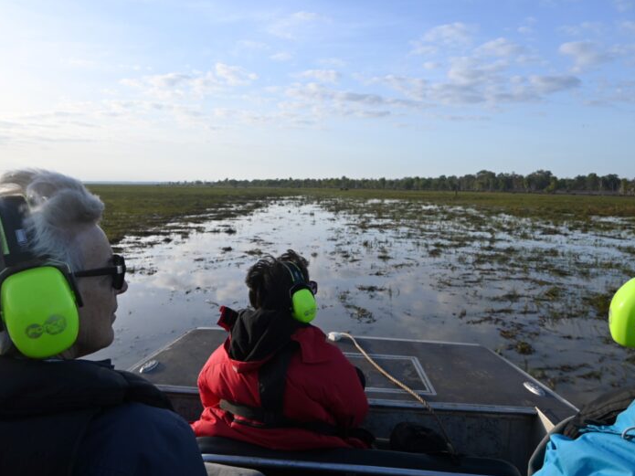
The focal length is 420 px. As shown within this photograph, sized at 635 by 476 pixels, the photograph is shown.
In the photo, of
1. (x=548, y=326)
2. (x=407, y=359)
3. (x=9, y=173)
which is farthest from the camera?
(x=548, y=326)

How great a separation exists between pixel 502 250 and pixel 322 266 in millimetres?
7903

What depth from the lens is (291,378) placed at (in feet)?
7.92

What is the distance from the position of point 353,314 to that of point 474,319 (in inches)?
102

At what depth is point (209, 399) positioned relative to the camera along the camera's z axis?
2.82m

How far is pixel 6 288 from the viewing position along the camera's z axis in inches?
45.3

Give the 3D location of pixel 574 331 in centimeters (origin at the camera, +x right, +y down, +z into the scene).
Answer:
(512, 186, 828)

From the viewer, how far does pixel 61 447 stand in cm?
99

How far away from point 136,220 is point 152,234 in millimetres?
6801

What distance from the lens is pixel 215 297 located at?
9924 mm

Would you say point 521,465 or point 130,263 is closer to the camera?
point 521,465

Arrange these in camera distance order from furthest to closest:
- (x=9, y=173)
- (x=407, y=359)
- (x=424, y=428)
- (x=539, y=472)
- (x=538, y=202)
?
(x=538, y=202), (x=407, y=359), (x=424, y=428), (x=539, y=472), (x=9, y=173)

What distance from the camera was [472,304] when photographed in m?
9.82

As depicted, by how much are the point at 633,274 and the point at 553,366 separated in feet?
27.4

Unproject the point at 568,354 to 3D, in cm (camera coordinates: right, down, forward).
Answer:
(434, 202, 717)

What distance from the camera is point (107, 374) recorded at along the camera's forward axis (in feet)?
3.72

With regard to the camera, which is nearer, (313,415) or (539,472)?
(539,472)

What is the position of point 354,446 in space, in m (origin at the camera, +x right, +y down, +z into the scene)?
(0.24, 1.34, 2.68)

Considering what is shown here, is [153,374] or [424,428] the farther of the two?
[153,374]

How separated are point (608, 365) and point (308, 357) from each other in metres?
6.53

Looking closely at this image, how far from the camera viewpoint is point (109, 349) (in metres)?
6.96

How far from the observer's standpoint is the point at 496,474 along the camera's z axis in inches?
91.8

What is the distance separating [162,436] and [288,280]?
1.49 meters
